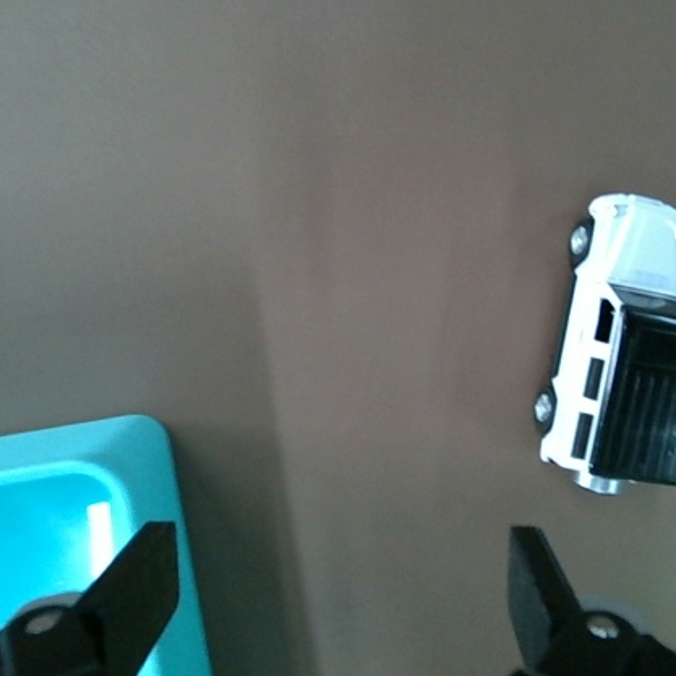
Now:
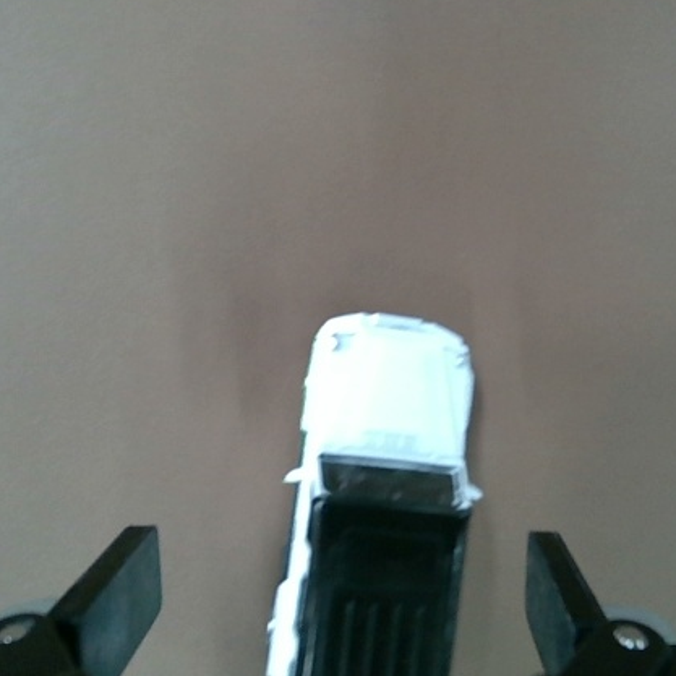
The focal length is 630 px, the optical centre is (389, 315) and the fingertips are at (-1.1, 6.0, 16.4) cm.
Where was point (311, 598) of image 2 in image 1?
[616, 367]
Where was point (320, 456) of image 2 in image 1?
[608, 284]
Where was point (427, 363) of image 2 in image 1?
[674, 230]
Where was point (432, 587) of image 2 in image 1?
out of view
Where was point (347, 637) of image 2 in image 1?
[635, 392]
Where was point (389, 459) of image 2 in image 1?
[649, 290]
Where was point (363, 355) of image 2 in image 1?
[634, 221]
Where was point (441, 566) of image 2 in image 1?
out of view
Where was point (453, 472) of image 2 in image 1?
out of view
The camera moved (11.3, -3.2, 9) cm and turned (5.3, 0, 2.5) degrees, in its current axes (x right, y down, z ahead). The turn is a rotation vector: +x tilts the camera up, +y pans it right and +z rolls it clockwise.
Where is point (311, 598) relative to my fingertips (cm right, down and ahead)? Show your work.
In image 1: (616, 367)
Lens distortion: small
With the camera's turn undone = (616, 367) rotated by (-5.3, 0, -2.5) degrees = (622, 416)
Disparity in x = 622 - 311 = 311 px
Pixels from centre = 622 - 389 = 233 px
Depth = (focal length * move right - pixels from centre * move ahead) / disparity = (630 * 11.3 - 233 * 9) / 311 = (7119 - 2097) / 311 = 5022 / 311 = 16.1 cm
Right of the camera = (x - centre x) * depth / focal length = (311 - 389) * 16.1 / 630 = -2.0 cm
Down from the camera = (y - centre y) * depth / focal length = (598 - 315) * 16.1 / 630 = 7.2 cm
Offset = (right, down, depth) - fingertips = (-2.0, 7.2, 16.1) - (-1.1, 6.0, 16.4) = (-0.9, 1.2, -0.3) cm
If I closed now, would that point be between the fingertips? maybe
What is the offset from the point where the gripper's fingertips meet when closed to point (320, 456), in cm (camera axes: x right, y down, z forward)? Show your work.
In image 1: (608, 284)
Lens distortion: small
With the camera's turn undone = (608, 284) rotated by (-5.3, 0, -2.5) degrees = (607, 333)
Disparity in x = 607 - 320 = 287 px
Pixels from centre = 607 - 389 = 218 px
Depth = (focal length * move right - pixels from centre * move ahead) / disparity = (630 * 11.3 - 218 * 9) / 287 = (7119 - 1962) / 287 = 5157 / 287 = 18.0 cm
Right of the camera = (x - centre x) * depth / focal length = (320 - 389) * 18.0 / 630 = -2.0 cm
Down from the camera = (y - centre y) * depth / focal length = (456 - 315) * 18.0 / 630 = 4.0 cm
Offset = (right, down, depth) - fingertips = (-2.0, 4.0, 18.0) - (-1.1, 6.0, 16.4) = (-0.9, -2.0, 1.6) cm
If I closed now, would that point be between the fingertips? no
